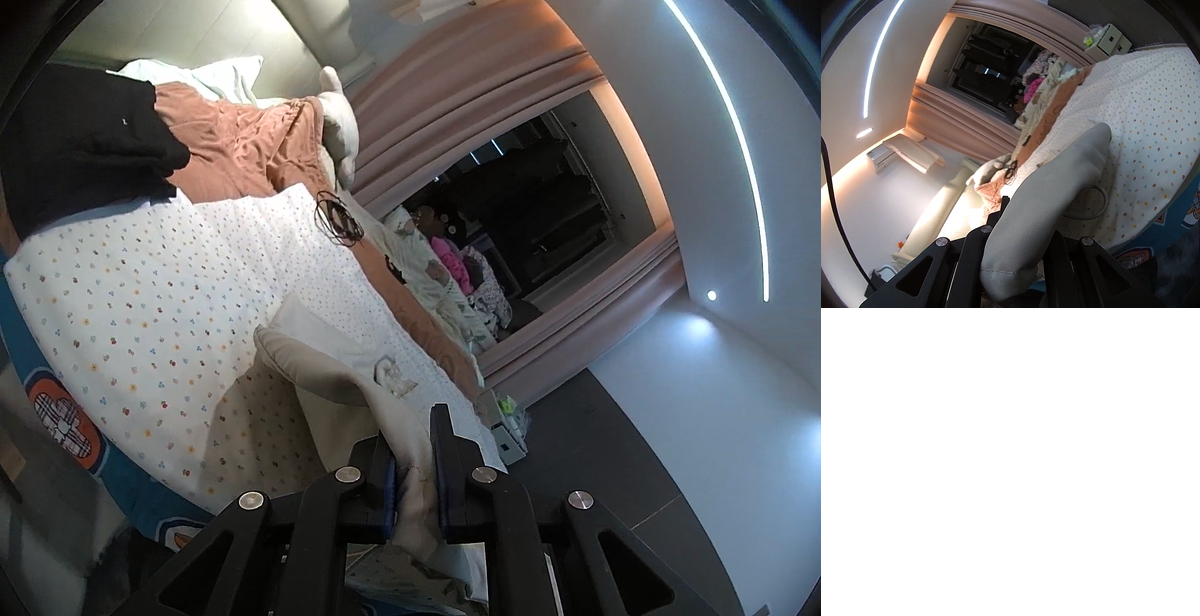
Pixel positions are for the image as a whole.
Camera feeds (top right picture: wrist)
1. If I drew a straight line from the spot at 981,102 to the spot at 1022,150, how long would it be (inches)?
76.9
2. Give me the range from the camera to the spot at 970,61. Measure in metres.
1.991
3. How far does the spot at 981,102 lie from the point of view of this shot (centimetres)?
269.5
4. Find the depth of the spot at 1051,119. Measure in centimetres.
96.1
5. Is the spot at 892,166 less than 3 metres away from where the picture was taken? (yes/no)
Yes.
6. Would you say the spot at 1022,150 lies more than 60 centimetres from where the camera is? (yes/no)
Yes.
